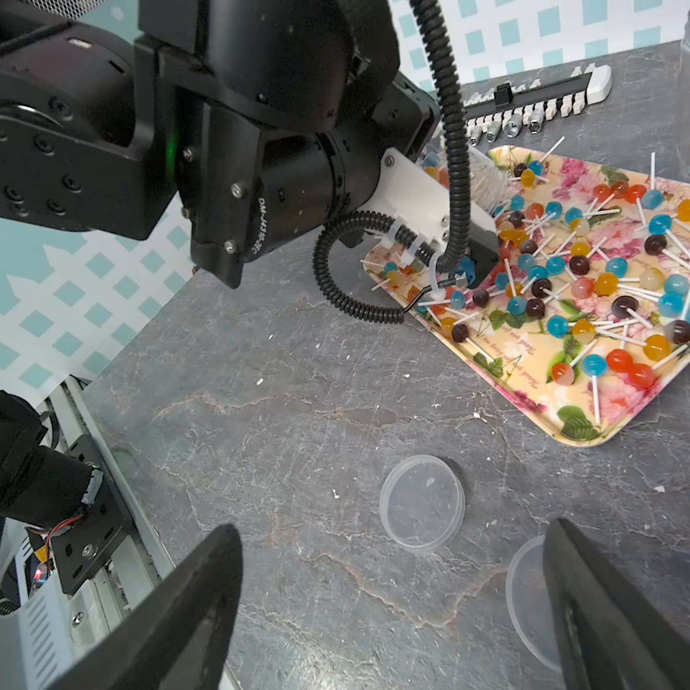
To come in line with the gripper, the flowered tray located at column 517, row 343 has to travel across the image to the left.
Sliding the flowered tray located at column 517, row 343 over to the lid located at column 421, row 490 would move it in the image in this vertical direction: down.
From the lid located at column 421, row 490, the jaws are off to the left as seen in the photo.
